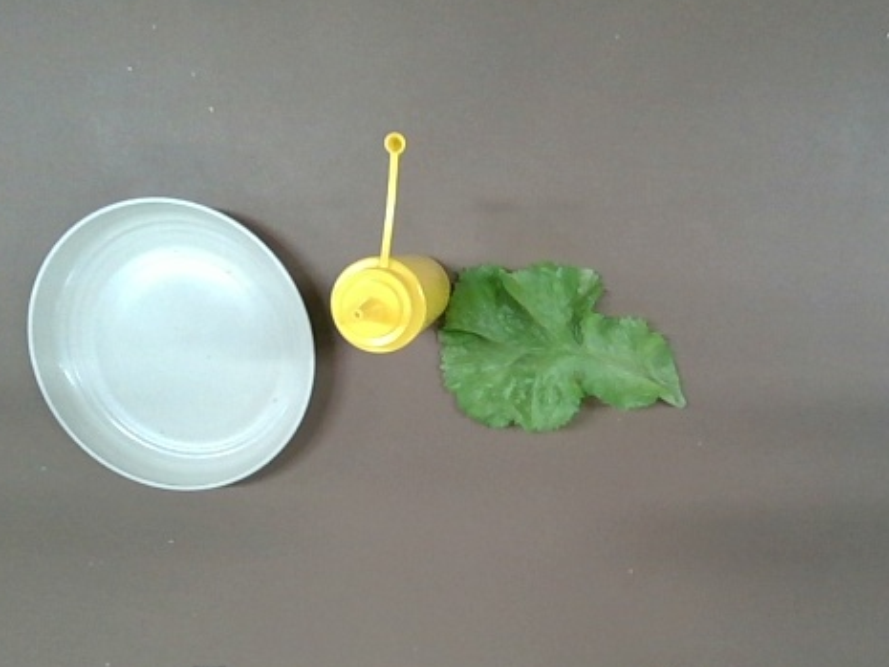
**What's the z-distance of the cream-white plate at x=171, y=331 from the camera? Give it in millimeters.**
512

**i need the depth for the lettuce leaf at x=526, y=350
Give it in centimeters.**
49.8

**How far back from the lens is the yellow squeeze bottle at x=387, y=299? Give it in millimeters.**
353

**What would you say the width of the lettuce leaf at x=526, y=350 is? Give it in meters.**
0.101

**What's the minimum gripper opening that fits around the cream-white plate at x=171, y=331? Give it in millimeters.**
195

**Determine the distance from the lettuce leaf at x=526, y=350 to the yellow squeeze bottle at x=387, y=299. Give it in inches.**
6.4

